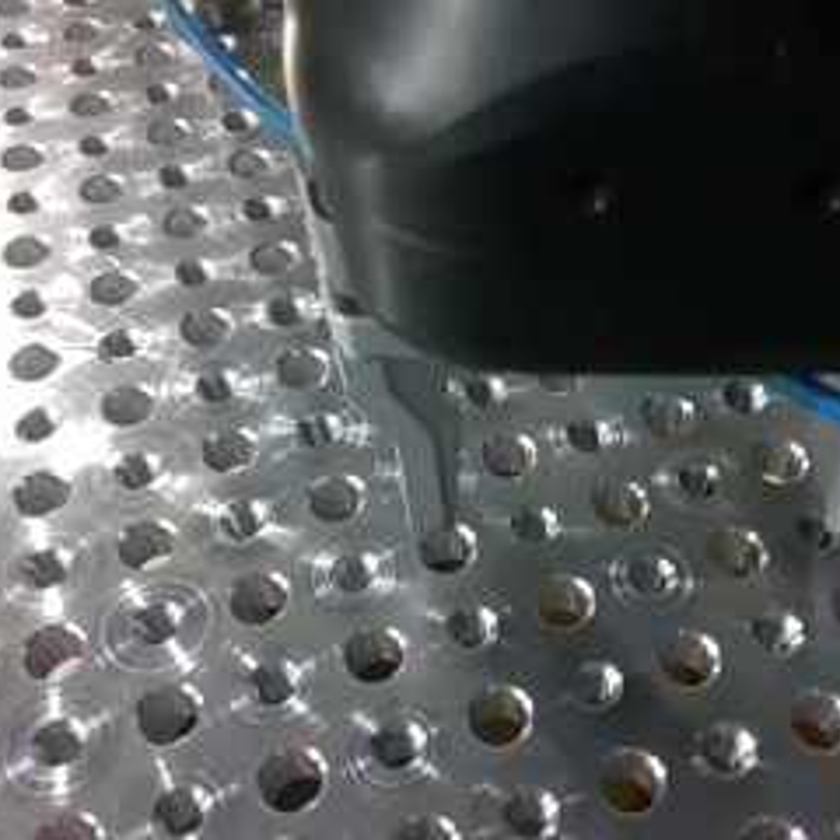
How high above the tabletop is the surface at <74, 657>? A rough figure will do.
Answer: 0 mm
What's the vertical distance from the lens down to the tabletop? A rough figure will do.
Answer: 142 mm
